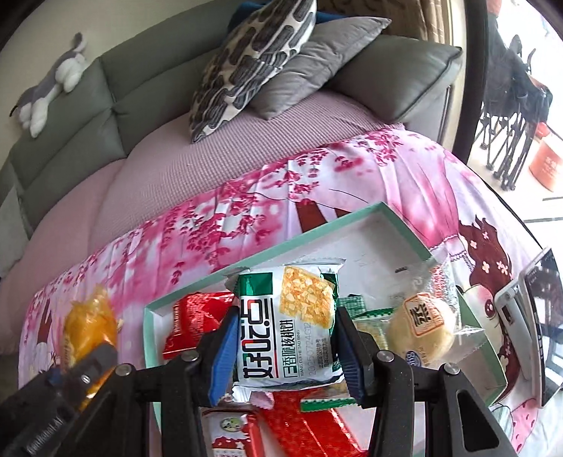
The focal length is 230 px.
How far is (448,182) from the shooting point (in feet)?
0.895

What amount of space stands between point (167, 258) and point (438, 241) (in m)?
0.348

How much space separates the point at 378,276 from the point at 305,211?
0.124m

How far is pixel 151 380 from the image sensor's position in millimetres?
61

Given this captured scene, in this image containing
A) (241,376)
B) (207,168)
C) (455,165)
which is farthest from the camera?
(207,168)

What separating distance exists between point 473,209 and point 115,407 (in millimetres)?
376

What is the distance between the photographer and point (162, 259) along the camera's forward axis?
29.8 centimetres

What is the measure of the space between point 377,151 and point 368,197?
0.363 feet

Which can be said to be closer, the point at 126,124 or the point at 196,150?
the point at 196,150

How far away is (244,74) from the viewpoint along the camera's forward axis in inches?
15.49

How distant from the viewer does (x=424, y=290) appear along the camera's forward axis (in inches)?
5.76

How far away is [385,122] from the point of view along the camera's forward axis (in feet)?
1.391

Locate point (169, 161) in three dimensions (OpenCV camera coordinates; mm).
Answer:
(-250, -154, 463)

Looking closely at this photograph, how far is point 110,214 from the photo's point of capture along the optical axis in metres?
0.435

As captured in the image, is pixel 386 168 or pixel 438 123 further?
pixel 438 123

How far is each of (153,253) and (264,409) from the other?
10.56 inches

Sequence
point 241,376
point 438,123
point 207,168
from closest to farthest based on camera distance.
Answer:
1. point 241,376
2. point 207,168
3. point 438,123

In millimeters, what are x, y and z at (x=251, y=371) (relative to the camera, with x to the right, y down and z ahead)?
(-14, 66, 92)

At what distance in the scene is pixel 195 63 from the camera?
2.223ft

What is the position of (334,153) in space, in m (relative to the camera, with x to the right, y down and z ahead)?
(0.085, -0.124, 0.357)

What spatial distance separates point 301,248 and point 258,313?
14.2 cm

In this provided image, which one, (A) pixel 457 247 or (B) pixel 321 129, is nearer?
(A) pixel 457 247

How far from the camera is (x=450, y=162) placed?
0.300 m
